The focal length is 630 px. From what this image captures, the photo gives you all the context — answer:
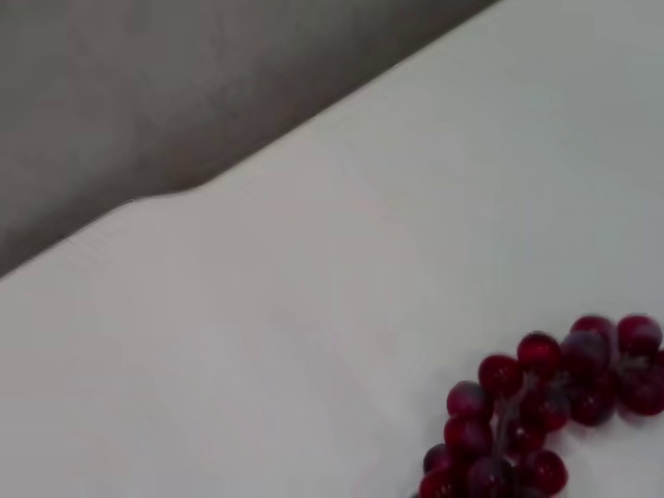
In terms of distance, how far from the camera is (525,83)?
40.1cm

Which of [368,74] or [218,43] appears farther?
[368,74]

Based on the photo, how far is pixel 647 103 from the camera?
0.382 metres

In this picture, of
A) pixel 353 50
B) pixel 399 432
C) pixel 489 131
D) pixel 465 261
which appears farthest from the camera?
pixel 353 50

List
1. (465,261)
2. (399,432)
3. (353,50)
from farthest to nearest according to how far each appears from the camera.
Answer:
(353,50), (465,261), (399,432)

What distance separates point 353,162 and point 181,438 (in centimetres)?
18.4

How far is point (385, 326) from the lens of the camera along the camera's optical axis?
1.000 feet

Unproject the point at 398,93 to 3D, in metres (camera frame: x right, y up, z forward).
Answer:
(0.048, 0.102, 0.408)

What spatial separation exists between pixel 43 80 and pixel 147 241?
10.6 centimetres

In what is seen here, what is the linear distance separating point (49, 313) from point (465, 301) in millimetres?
218

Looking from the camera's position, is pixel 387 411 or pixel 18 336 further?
pixel 18 336

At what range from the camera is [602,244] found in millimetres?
325

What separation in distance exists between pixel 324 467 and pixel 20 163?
25.9cm

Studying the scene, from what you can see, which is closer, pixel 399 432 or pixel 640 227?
pixel 399 432

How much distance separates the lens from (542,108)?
1.273ft

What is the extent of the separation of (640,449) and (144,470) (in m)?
0.217

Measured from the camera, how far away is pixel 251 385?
0.298 metres

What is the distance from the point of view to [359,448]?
0.897ft

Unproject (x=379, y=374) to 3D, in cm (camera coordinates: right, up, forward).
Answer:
(2.5, -5.6, 29.1)

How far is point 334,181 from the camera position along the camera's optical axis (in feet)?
1.215

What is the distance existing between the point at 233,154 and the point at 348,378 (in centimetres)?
22.0

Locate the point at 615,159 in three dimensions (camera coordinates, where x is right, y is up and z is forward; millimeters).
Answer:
(163, 52, 358)

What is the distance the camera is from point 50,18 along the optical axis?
33.4 centimetres
